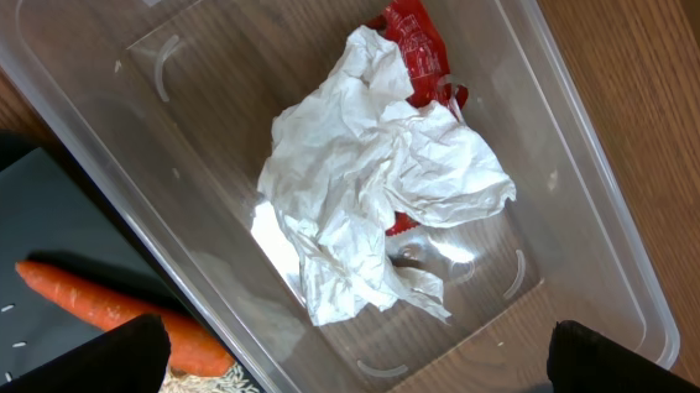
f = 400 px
**Question:** I want to know how far the spot at pixel [151, 318] is from the spot at pixel [41, 0]. (in centimeters) Just the number.
**Answer:** 22.3

**Question:** I want to know how far the spot at pixel [181, 99] is from the spot at pixel [534, 120]. (in centimeters) Just the number.
**Answer:** 22.2

**Question:** I want to know how far the spot at pixel [518, 323] is from the spot at pixel [422, 314]. (in centimeters) Just the number.
**Answer:** 8.1

**Question:** Please report the distance between the lens and the spot at pixel [422, 314]. (in centimeters) Just the number.
**Answer:** 29.3

**Question:** Which of the spot at pixel [41, 0] and the spot at pixel [518, 323] is at the front, depth-wise?
**Answer:** spot at pixel [41, 0]

